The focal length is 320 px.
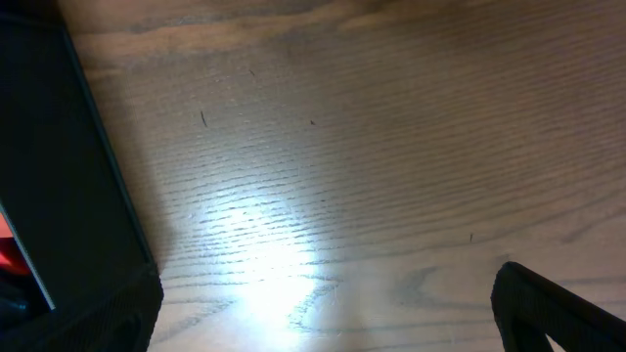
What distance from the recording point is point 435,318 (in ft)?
0.859

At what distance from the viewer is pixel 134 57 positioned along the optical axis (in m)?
0.196

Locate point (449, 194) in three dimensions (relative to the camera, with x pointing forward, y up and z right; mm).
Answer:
(229, -14, 101)

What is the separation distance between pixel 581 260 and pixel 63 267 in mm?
354

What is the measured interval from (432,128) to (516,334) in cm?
15.4

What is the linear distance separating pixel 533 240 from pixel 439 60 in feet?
0.516

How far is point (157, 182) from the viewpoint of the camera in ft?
0.724

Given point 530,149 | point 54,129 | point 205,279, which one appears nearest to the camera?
point 54,129

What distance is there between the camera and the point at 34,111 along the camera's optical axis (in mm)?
163

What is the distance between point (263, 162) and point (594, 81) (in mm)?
225

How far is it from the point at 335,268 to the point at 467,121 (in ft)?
0.466

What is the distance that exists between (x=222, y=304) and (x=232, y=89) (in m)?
0.167

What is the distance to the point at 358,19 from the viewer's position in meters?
0.192

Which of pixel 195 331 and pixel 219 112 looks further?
pixel 195 331

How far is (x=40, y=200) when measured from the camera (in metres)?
0.157

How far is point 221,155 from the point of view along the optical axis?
216 millimetres

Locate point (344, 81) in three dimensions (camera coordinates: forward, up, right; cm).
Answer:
(20.3, 6.0, 2.2)

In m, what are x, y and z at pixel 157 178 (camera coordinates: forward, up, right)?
(0.220, -0.003, -0.106)

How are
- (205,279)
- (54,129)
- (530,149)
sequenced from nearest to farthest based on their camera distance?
1. (54,129)
2. (530,149)
3. (205,279)

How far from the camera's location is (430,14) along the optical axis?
0.631 feet

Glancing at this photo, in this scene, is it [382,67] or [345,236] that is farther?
[345,236]

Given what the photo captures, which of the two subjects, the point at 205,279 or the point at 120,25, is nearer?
the point at 120,25

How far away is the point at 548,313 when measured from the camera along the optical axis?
70 mm
